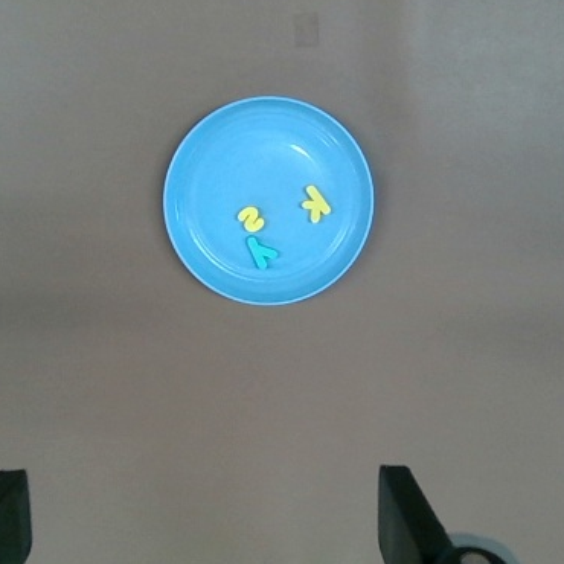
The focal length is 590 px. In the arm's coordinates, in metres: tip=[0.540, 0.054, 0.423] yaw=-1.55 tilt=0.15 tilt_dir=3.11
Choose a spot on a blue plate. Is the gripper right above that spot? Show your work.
Blue plate: pixel (211, 256)
Going straight down, the gripper lands at: (235, 215)
Error right in the picture ≈ -0.025 m
Error up in the picture ≈ -0.040 m
Picture right, in the arm's axes = (cos(yaw), sin(yaw)) = (cos(-1.55), sin(-1.55)) = (0.021, -1.000)
Picture up, in the arm's axes = (-sin(yaw), cos(yaw)) = (1.000, 0.021)
Move = error right × picture right + error up × picture up = -0.025 × (0.021, -1.000) + (-0.040) × (1.000, 0.021) = (-0.041, 0.024) m
Goal = tip + move = (0.540, 0.054) + (-0.041, 0.024) = (0.499, 0.078) m
Distance to move = √((-0.041)² + 0.024²) = 0.048 m
Lined up (within 0.02 m)? 0.048 ≥ 0.02, so no
